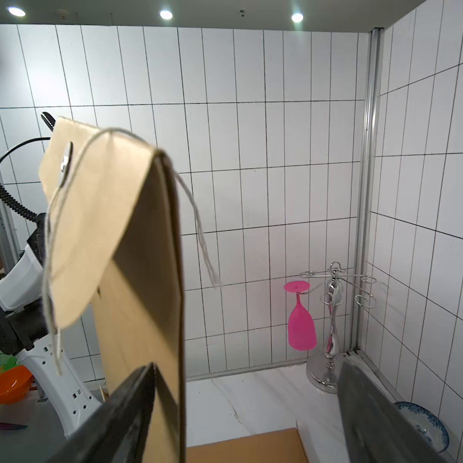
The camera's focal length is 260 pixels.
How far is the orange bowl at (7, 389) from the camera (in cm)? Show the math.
Physical size ≈ 10.2 cm
Edge pixels: (2, 372), (17, 401)
Size in pixels = √((17 - 2)² + (401 - 372)²) = 33 px
Depth = focal length × physical size / size in pixels = 260 × 10.2 / 33 = 80.4 cm
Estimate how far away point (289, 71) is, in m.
0.714
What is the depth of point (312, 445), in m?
0.608
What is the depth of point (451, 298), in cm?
56.0
